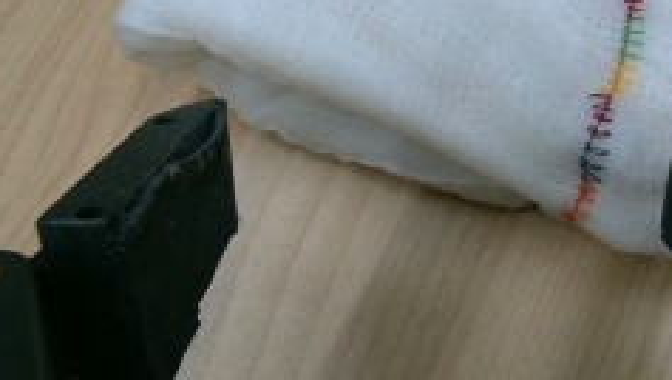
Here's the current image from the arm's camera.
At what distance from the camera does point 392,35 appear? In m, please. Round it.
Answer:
0.11
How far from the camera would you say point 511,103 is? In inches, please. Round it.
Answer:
4
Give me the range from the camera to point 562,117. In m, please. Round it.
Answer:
0.11
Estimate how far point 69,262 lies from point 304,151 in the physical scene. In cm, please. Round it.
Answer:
8
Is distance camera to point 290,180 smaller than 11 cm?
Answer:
No.
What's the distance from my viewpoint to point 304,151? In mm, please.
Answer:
144
